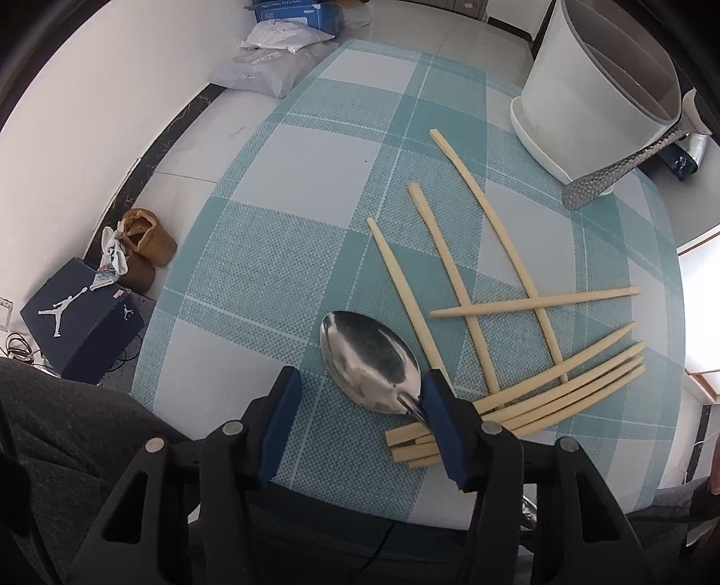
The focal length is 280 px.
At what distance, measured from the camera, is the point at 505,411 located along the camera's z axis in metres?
0.114

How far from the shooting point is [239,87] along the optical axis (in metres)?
0.686

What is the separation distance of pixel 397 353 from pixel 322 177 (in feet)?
0.353

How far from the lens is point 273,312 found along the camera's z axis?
129 millimetres

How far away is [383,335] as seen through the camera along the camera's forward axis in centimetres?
11.5

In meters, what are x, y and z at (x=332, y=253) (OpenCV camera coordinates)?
(-0.013, -0.027, 0.137)

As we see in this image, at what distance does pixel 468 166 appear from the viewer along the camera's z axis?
0.155 meters

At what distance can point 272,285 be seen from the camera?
132 millimetres

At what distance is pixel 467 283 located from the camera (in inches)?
5.33

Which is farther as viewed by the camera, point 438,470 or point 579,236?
point 579,236

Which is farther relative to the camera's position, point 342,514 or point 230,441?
point 342,514

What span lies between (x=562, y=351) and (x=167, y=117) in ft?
3.613

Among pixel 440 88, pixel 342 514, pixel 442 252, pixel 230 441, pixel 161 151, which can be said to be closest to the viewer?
pixel 230 441

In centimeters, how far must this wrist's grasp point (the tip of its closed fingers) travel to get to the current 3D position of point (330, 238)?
7.2

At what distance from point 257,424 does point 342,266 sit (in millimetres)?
85

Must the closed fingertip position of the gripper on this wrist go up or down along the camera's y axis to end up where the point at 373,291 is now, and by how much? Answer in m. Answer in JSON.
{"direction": "up", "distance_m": 0.042}

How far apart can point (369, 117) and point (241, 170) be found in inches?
3.75

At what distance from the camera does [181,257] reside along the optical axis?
5.26 inches

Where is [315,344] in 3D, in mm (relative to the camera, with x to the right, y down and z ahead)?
(-20, 17, 126)

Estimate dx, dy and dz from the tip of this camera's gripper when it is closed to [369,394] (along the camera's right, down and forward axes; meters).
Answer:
(0.004, 0.000, -0.021)

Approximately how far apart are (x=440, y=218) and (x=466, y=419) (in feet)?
0.354

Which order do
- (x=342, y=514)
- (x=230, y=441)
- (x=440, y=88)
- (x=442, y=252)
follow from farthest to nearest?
1. (x=440, y=88)
2. (x=442, y=252)
3. (x=342, y=514)
4. (x=230, y=441)

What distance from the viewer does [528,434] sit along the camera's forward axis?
0.114 m

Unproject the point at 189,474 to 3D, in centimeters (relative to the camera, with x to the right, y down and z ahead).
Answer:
(-5.1, 5.0, 6.0)

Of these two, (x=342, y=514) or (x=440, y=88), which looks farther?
(x=440, y=88)

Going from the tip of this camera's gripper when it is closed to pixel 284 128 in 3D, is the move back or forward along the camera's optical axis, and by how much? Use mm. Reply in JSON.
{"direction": "forward", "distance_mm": 26}

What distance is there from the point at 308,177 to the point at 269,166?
0.093ft
